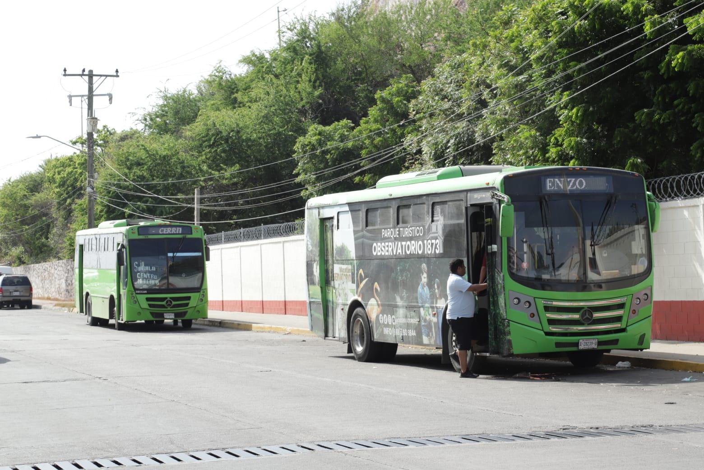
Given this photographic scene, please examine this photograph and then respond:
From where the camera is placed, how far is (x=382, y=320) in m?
17.1

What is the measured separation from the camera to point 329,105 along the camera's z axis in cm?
5794

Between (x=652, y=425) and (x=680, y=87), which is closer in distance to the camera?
(x=652, y=425)

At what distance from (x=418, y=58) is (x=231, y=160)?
42.5 ft

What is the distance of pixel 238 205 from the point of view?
2239 inches

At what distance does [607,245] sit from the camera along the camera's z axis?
1445 centimetres

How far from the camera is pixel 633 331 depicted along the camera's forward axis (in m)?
14.5

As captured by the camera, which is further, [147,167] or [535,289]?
[147,167]

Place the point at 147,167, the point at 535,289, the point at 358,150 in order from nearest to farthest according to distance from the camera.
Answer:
the point at 535,289, the point at 358,150, the point at 147,167

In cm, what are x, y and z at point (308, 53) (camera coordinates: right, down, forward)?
(-278, -1146, 5931)

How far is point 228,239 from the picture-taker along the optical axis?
1581 inches

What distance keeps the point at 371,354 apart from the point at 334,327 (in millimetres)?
1536

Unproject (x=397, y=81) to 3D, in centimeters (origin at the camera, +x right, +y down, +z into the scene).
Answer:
(239, -800, 4897)

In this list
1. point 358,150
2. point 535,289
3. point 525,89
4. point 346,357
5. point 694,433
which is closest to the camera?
point 694,433

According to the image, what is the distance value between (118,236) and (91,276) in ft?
13.4

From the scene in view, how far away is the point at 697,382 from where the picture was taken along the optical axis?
13352 mm

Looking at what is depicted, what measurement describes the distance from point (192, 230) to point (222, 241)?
11165mm

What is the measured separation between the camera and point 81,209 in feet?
239

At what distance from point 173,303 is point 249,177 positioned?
90.6 ft

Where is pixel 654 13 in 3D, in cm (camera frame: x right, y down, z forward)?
(707, -517, 2194)

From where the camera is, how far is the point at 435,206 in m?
15.7

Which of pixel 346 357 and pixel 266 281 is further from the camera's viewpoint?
pixel 266 281

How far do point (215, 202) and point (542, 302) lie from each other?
1693 inches
